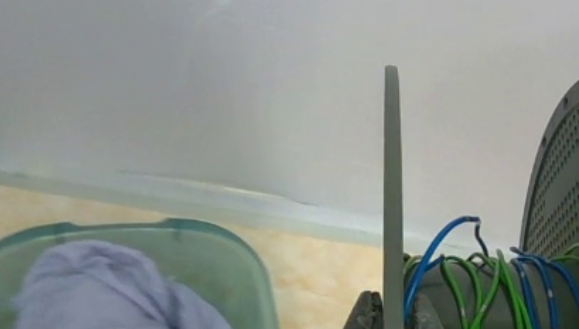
The actual distance between point column 336, row 194 and point column 146, row 213 is close to 21.0 centimeters.
Relative to the camera, point column 336, row 194 sits at a depth of 71.5 centimeters.
The camera is separated from point column 146, row 213 by 70.4 centimeters.
Along the camera's viewing axis, point column 571, row 227 is 21.5 centimeters out.
In the real scene, point column 480, row 187 and point column 323, row 172 are separated by 18.0 centimeters, point to point.
In this image, the depth of point column 480, row 187 is roughly 67.6 centimeters.
